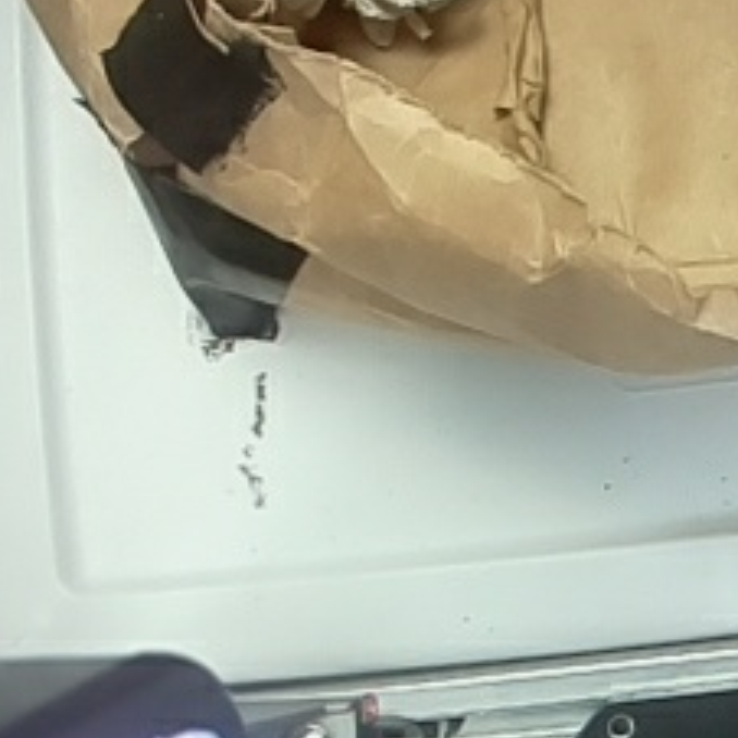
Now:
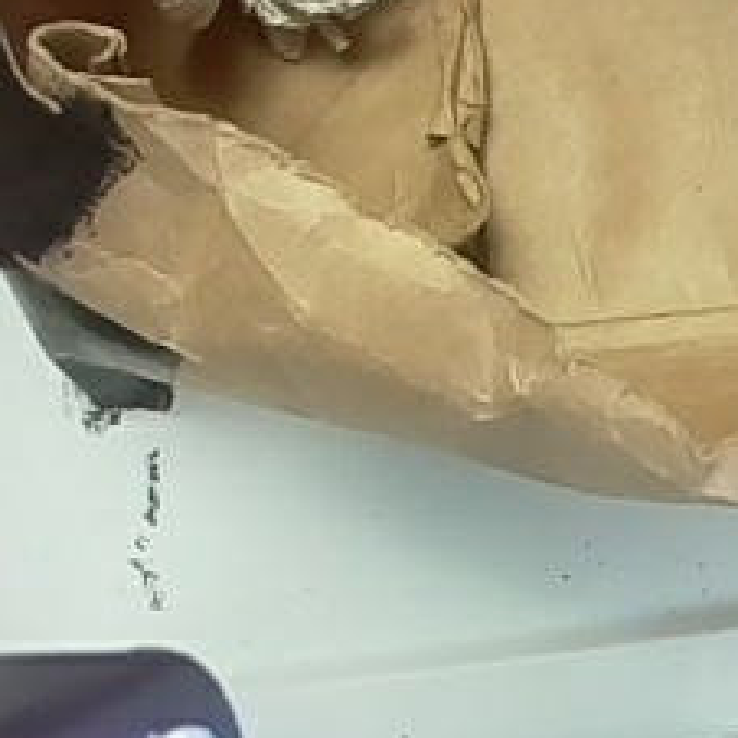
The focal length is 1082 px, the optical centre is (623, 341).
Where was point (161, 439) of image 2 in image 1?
[268, 364]
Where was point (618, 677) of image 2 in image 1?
[651, 572]
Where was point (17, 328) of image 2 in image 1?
[153, 266]
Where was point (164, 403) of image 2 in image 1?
[271, 332]
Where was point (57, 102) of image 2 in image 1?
[226, 45]
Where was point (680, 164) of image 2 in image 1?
[709, 136]
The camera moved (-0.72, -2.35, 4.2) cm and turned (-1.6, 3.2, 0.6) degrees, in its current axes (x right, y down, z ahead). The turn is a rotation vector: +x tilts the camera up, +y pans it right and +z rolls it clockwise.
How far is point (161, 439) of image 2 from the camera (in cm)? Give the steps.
In image 1: (268, 364)
Lens distortion: small
With the camera's turn undone = (268, 364) rotated by (1.6, -3.2, -0.6) degrees = (200, 338)
Shift in y = 338 − 439 = -101 px
Pixels from centre = 338 − 341 = -3 px
Depth = (focal length × move down − pixels from centre × move ahead) ÷ shift = (1082 × (-2.35) − (-3) × 4.2) ÷ (-101) = (-2542.7 − (-12.6)) ÷ (-101) = -2530.1 ÷ (-101) = 25.1 cm
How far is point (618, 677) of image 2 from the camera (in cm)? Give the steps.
In image 1: (651, 572)
Lens distortion: small
With the camera's turn undone = (651, 572) rotated by (1.6, -3.2, -0.6) degrees = (593, 541)
Shift in y = 541 − 677 = -136 px
Pixels from centre = 541 − 341 = 200 px
Depth = (focal length × move down − pixels from centre × move ahead) ÷ shift = (1082 × (-2.35) − 200 × 4.2) ÷ (-136) = (-2542.7 − 840) ÷ (-136) = -3382.7 ÷ (-136) = 24.9 cm
